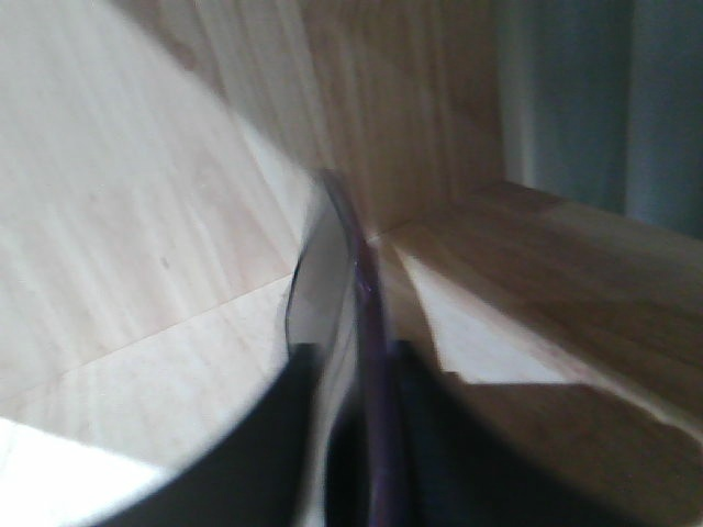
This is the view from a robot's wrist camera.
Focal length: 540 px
Q1. Give me the depth of the point at (103, 122).
A1. 21.7 centimeters

Q2. What is the true 3D distance from the point at (21, 348) to the point at (103, 122)?
A2. 10.3 centimeters

Q3. What's the 3D distance the point at (154, 203) to the point at (52, 324)?
A3. 6.8 centimeters

Q4. Where along the depth axis is the point at (154, 203), counting from the camera?
A4. 23.6 centimeters

Q5. I need the actual distance from the point at (204, 275) to the point at (111, 314), not the on-screen one.
A5. 4.4 centimeters

Q6. Camera distance of the point at (21, 348)?
A6. 23.3 centimeters

